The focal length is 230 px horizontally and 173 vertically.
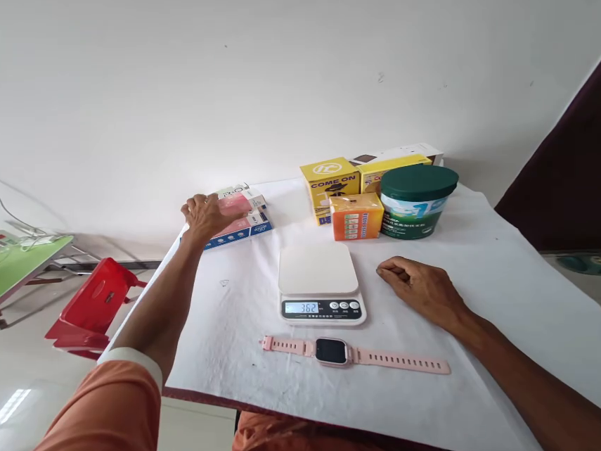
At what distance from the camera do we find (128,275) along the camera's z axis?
0.943 meters

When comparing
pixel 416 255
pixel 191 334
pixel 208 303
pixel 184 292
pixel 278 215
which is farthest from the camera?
pixel 278 215

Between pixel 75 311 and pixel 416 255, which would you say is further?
pixel 75 311

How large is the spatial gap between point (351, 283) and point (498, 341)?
170mm

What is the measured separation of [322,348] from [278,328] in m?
0.080

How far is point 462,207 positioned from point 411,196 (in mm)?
211

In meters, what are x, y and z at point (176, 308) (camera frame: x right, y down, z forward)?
(-0.171, 0.153, 0.288)

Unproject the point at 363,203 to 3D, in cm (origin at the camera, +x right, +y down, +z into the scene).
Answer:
(11.2, -5.3, 44.3)

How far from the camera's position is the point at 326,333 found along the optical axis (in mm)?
353

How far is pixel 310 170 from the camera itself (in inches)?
18.72

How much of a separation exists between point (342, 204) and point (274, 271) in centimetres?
22.0

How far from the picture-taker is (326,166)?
0.480m

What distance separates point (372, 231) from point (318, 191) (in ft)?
0.488

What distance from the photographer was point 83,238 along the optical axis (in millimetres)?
1126

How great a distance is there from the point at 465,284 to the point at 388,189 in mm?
229

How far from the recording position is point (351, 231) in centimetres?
48.2

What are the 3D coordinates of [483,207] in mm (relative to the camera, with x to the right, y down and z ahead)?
(358, -48, 529)

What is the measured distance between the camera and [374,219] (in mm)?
447

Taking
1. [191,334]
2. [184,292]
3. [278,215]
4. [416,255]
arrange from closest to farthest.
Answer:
[184,292] → [191,334] → [416,255] → [278,215]

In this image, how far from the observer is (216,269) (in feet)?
1.561

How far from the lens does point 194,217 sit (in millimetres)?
415

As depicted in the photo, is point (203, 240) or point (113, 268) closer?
point (203, 240)

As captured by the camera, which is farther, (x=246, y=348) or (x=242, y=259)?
(x=242, y=259)
